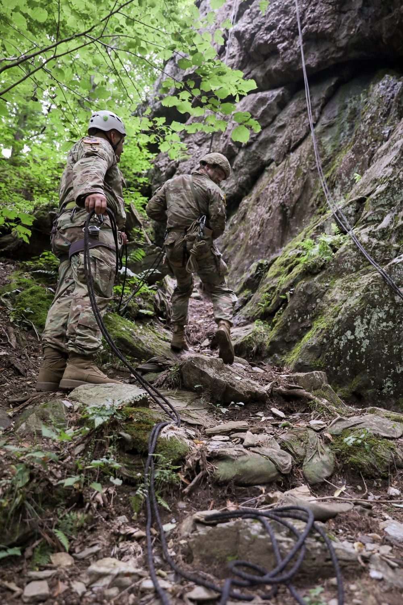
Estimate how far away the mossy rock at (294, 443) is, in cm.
283.8
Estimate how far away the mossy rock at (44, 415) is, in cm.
249.2
